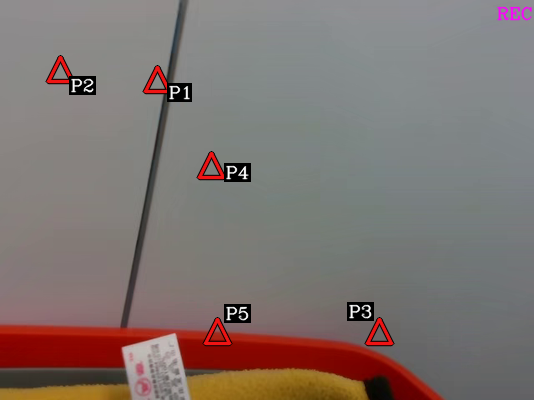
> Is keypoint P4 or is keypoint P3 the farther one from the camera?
Keypoint P3
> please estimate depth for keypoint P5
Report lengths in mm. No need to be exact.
344mm
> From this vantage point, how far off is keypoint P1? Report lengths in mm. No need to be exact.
287mm
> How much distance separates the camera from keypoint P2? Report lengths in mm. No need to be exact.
272mm
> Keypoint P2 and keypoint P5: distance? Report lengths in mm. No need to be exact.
190mm
